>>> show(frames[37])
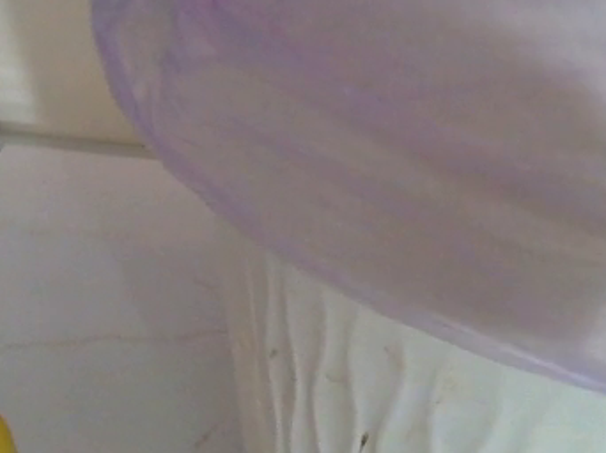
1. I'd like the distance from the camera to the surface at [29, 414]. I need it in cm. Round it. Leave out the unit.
36
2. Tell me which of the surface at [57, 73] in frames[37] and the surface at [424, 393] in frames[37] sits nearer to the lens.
surface at [424, 393] in frames[37]
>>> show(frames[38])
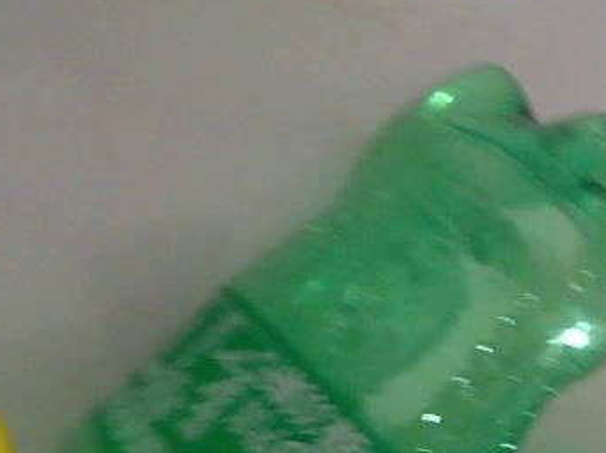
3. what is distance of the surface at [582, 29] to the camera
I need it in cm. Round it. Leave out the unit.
18
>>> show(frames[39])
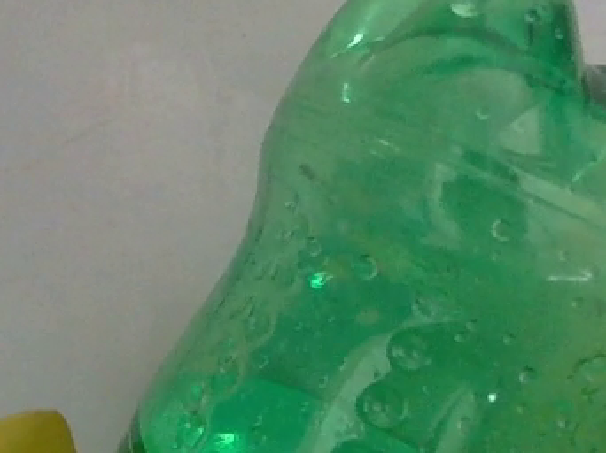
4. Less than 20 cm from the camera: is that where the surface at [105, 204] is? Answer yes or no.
yes
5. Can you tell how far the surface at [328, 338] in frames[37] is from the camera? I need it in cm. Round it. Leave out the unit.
14
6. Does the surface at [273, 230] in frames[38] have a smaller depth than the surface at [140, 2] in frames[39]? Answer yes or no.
no
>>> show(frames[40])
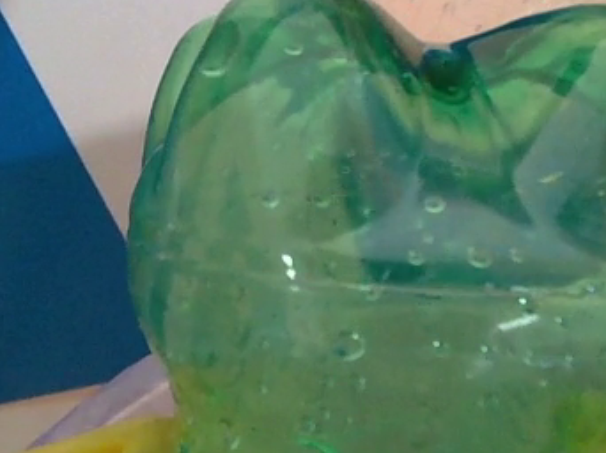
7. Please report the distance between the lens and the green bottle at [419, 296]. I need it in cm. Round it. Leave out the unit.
7
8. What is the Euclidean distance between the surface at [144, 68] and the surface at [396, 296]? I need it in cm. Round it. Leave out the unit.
28
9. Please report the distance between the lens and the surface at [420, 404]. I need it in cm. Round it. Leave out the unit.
7
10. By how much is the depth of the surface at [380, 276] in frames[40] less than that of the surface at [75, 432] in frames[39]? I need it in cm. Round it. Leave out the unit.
6
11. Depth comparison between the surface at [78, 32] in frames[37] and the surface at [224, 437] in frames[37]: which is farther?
surface at [78, 32] in frames[37]
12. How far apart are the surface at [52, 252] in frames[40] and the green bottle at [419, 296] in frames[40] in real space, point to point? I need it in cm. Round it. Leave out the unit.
36
